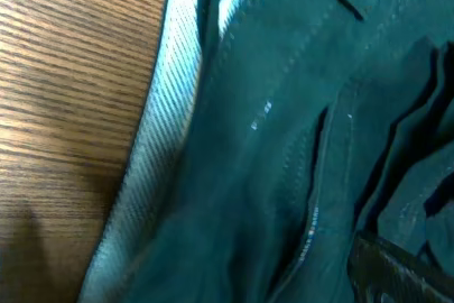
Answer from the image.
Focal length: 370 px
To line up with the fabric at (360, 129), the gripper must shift right.
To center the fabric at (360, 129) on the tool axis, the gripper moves 10.5 cm right and 2.4 cm down.
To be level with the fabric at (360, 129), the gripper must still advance 11.1 cm.
